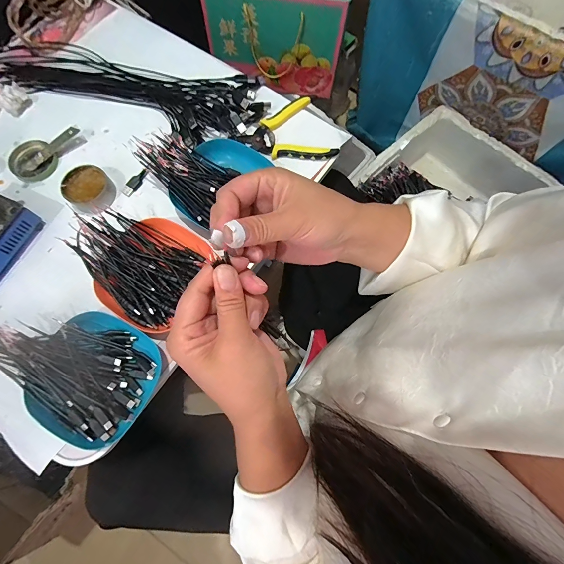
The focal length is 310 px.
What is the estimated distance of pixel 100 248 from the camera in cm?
39.6

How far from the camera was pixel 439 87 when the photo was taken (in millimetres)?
730

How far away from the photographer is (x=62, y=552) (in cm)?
74.4

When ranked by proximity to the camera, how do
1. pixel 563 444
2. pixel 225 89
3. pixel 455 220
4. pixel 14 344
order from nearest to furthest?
1. pixel 563 444
2. pixel 455 220
3. pixel 14 344
4. pixel 225 89

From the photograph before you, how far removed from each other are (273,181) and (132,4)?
2.124 ft

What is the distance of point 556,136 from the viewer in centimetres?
65.1

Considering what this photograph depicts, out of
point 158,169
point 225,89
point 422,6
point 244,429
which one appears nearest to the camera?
point 244,429

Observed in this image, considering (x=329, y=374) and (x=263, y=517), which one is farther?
(x=329, y=374)

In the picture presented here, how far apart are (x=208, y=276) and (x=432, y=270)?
8.82 inches

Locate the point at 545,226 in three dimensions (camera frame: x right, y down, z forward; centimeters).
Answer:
(19.6, -4.2, 23.3)

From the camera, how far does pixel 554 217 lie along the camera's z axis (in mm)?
231

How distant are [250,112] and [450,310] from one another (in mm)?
428

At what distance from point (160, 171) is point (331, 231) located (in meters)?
0.301

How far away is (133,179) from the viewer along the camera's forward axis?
47.1cm

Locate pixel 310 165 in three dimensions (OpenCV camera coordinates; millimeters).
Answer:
(44, -182, 486)

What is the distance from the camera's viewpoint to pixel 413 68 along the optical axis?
2.370ft

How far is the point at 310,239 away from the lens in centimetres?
24.0

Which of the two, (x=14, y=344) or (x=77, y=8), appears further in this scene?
(x=77, y=8)

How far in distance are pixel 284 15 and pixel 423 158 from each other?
1.631 feet

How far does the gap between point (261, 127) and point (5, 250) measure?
15.71 inches

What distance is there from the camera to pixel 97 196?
440mm

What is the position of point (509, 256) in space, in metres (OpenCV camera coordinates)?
(0.175, -0.020, 0.241)

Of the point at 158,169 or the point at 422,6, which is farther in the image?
the point at 422,6
